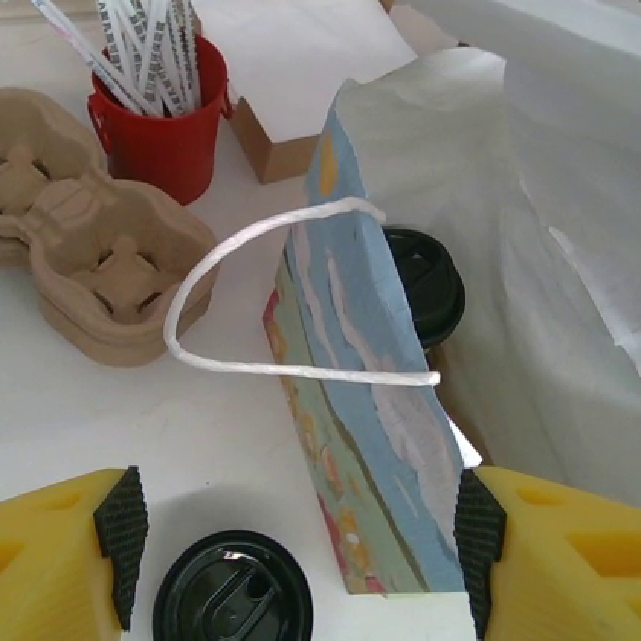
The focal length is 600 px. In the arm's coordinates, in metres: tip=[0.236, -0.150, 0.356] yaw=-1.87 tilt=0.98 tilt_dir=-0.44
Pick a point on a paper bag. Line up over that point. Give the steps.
Paper bag: at (357, 428)
Where the gripper would land: (197, 584)
Gap right in the picture ≈ 0.068 m
Gap up in the picture ≈ 0.065 m
Picture right, in the arm's axes = (cos(yaw), sin(yaw)) = (cos(-1.87), sin(-1.87)) = (-0.295, -0.956)
Picture up, in the arm's axes = (-sin(yaw), cos(yaw)) = (0.956, -0.295)
Move = gap right · picture right + gap up · picture up = 0.068 · (-0.295, -0.956) + 0.065 · (0.956, -0.295) = (0.042, -0.084) m
New position = tip + move = (0.236, -0.150) + (0.042, -0.084) = (0.278, -0.234) m
Length of the move = √(0.042² + (-0.084)²) = 0.094 m
Lined up to begin with (within 0.02 m)? 0.094 ≥ 0.02, so no
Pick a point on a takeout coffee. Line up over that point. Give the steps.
Takeout coffee: at (423, 283)
Where the gripper would land: (197, 584)
Gap right in the picture ≈ 0.126 m
Gap up in the picture ≈ 0.166 m
Picture right, in the arm's axes = (cos(yaw), sin(yaw)) = (cos(-1.87), sin(-1.87)) = (-0.295, -0.956)
Picture up, in the arm's axes = (-sin(yaw), cos(yaw)) = (0.956, -0.295)
Move = gap right · picture right + gap up · picture up = 0.126 · (-0.295, -0.956) + 0.166 · (0.956, -0.295) = (0.122, -0.169) m
New position = tip + move = (0.236, -0.150) + (0.122, -0.169) = (0.358, -0.319) m
Length of the move = √(0.122² + (-0.169)²) = 0.208 m
Lined up to begin with (within 0.02 m)? 0.208 ≥ 0.02, so no
